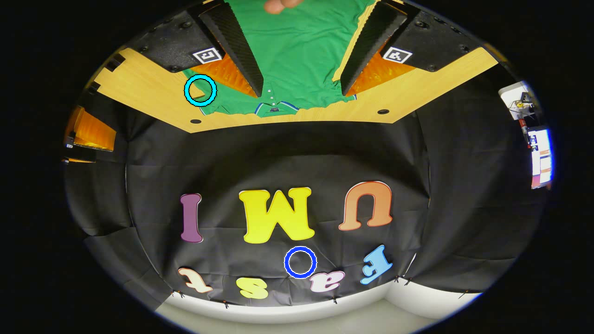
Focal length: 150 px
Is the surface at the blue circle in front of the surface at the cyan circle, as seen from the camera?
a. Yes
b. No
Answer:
b.
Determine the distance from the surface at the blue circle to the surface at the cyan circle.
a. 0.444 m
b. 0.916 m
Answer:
b.
